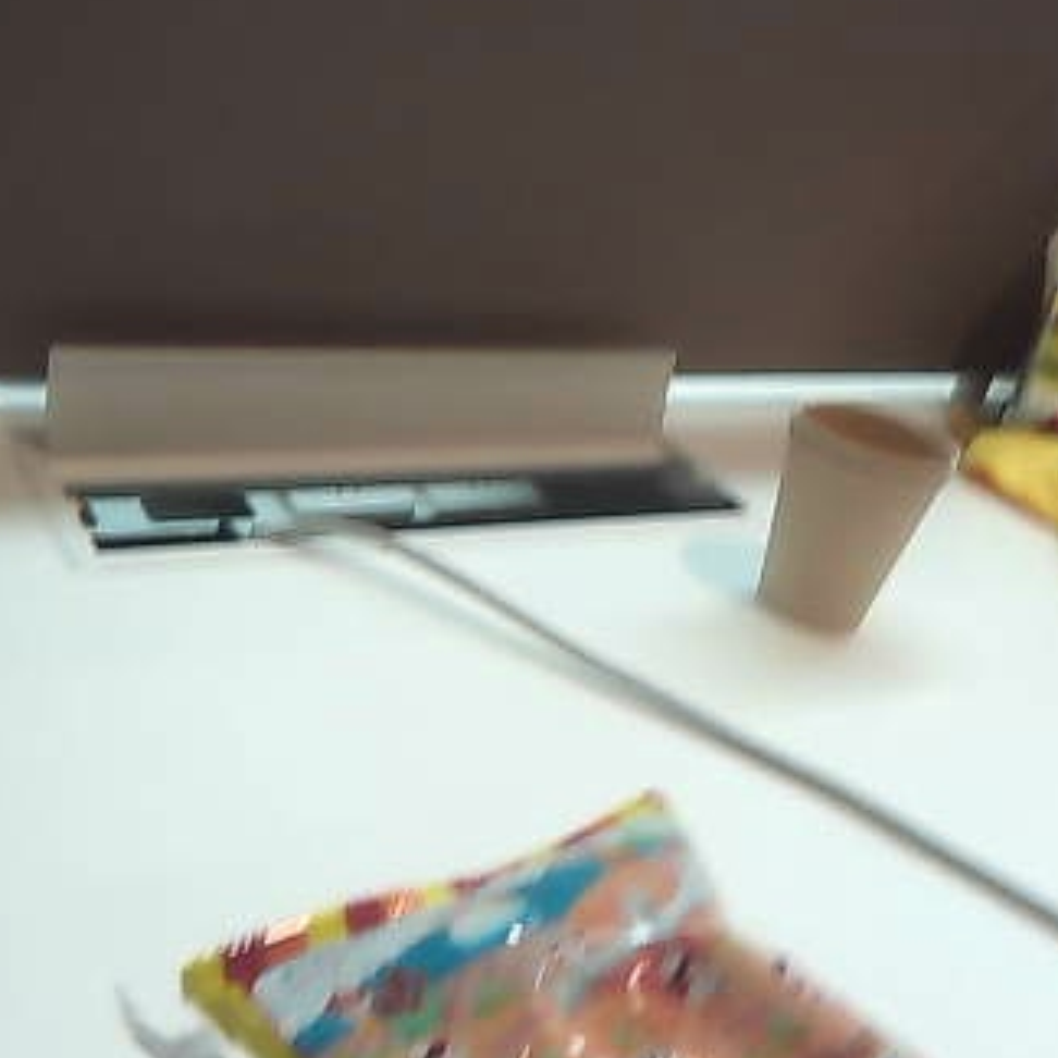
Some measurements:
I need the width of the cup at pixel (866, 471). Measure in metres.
0.061 metres

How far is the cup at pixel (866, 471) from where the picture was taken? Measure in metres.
0.671 metres

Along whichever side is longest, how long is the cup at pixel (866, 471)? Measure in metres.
0.107 metres

